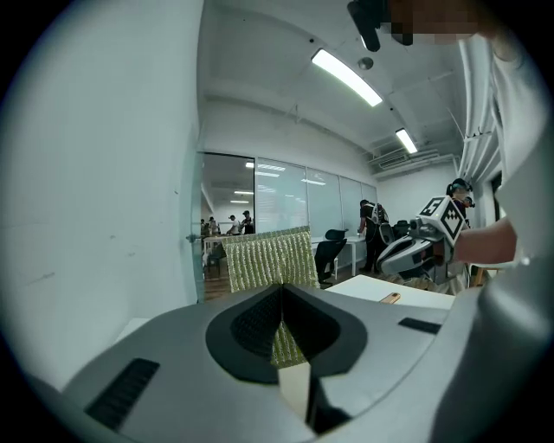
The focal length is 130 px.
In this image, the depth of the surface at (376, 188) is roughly 4.1 m.
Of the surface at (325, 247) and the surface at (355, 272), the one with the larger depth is the surface at (355, 272).
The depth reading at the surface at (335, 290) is 0.6 m.
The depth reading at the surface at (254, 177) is 2.2 m.
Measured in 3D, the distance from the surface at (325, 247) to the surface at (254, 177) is 1.6 m.
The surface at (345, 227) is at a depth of 3.2 m.
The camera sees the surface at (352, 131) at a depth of 2.8 m.
